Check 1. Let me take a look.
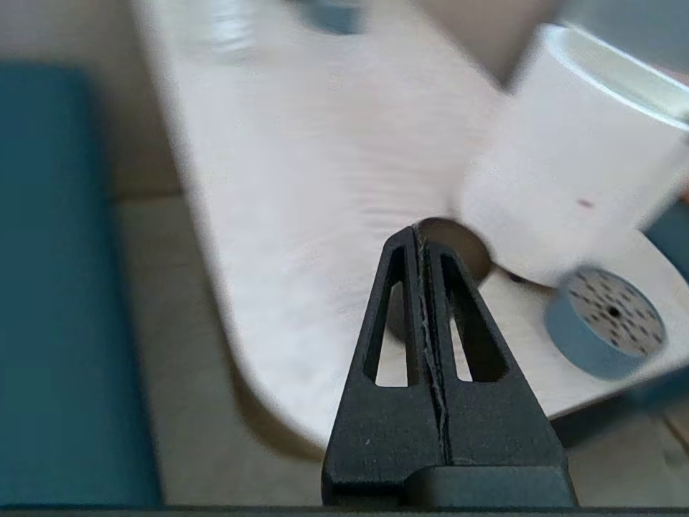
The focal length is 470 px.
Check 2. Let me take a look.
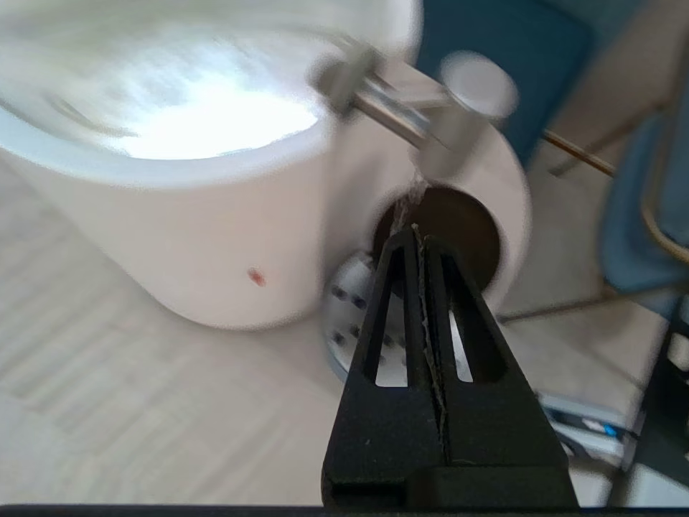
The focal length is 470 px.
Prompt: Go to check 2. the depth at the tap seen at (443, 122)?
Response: 178 millimeters

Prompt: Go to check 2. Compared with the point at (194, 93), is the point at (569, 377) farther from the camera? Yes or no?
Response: Yes

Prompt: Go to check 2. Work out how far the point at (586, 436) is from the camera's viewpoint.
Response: 1057 millimeters

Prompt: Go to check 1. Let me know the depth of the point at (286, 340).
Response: 433 millimeters

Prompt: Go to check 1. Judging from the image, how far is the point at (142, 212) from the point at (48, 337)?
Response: 840 millimeters

